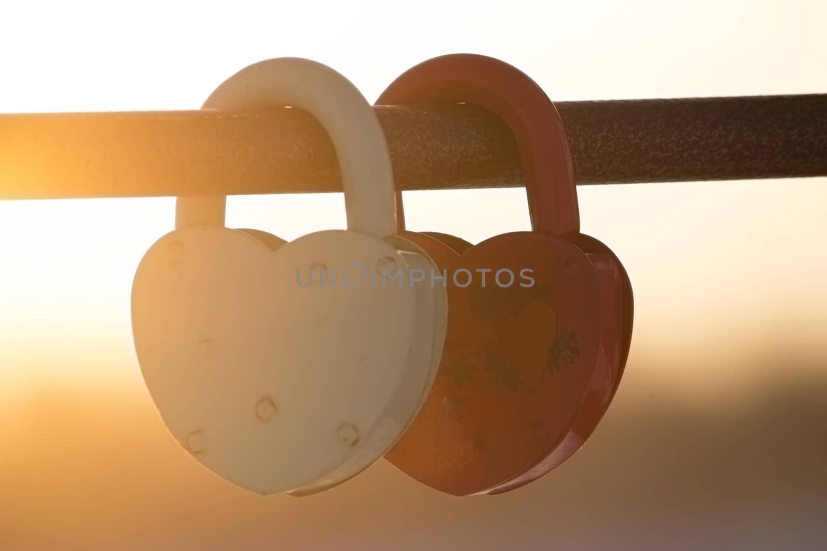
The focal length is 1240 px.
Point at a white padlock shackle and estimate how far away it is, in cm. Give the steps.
Pixel: (336, 121)
Edge pixels: (218, 87), (394, 186)
Apparent span = √((394 − 218)² + (186 − 87)²) = 202 px
Real span ≈ 3.6 cm
Distance from the camera = focal length × real span ÷ apparent span = 1240 × 3.6 ÷ 202 = 22.1 cm
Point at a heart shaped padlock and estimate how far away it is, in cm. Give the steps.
Pixel: (290, 312)
Edge pixels: (271, 491), (320, 64)
Apparent span = √((320 − 271)² + (491 − 64)²) = 430 px
Real span ≈ 7.5 cm
Distance from the camera = focal length × real span ÷ apparent span = 1240 × 7.5 ÷ 430 = 21.6 cm
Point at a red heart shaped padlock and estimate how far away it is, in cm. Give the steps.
Pixel: (516, 309)
Edge pixels: (512, 67), (512, 487)
Apparent span = 487 − 67 = 420 px
Real span ≈ 8.3 cm
Distance from the camera = focal length × real span ÷ apparent span = 1240 × 8.3 ÷ 420 = 24.5 cm
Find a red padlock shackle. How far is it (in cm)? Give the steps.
Pixel: (519, 118)
Edge pixels: (436, 57), (578, 210)
Apparent span = √((578 − 436)² + (210 − 57)²) = 209 px
Real span ≈ 4.2 cm
Distance from the camera = focal length × real span ÷ apparent span = 1240 × 4.2 ÷ 209 = 24.9 cm
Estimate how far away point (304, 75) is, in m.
0.222
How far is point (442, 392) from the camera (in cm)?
24.7
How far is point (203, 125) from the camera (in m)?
0.222
